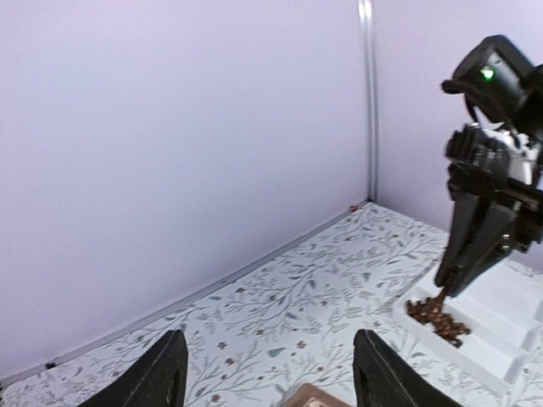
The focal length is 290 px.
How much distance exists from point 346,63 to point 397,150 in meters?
0.292

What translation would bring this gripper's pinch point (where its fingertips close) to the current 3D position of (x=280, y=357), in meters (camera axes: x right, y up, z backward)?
(0.019, -0.216, -0.346)

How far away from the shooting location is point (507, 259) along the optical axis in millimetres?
527

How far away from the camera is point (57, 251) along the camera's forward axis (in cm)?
42.1

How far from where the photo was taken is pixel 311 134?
2.285ft

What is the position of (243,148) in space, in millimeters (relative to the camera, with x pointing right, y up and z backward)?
(-52, 106, -598)

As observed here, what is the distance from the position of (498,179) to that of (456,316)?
0.417 meters

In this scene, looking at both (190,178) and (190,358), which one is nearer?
(190,358)

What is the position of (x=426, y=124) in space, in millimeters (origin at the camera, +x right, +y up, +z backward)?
(418, 199, -673)

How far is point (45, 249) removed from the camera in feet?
1.334

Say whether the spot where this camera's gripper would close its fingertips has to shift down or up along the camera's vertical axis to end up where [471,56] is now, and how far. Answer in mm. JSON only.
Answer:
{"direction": "up", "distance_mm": 185}

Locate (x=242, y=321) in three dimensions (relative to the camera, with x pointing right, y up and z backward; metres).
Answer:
(-0.051, -0.235, -0.521)

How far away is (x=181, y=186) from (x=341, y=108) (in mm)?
465

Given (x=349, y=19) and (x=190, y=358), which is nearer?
(x=190, y=358)

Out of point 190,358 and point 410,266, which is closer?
point 190,358

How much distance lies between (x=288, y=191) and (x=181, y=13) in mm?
463

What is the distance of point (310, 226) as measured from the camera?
79.4cm

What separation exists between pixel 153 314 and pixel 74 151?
37.5 cm

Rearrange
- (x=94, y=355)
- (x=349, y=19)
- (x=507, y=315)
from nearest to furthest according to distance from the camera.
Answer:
(x=507, y=315) → (x=94, y=355) → (x=349, y=19)

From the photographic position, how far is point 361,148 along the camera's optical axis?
831mm

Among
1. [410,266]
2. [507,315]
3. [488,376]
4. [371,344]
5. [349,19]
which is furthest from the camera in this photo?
[349,19]

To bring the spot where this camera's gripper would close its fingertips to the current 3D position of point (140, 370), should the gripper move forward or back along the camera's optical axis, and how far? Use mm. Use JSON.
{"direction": "back", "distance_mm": 29}

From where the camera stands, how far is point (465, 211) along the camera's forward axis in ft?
0.635

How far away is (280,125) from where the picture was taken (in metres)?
0.635

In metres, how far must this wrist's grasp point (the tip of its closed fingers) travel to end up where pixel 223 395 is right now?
0.394

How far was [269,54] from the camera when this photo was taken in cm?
56.3

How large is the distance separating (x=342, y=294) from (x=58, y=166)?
57.8cm
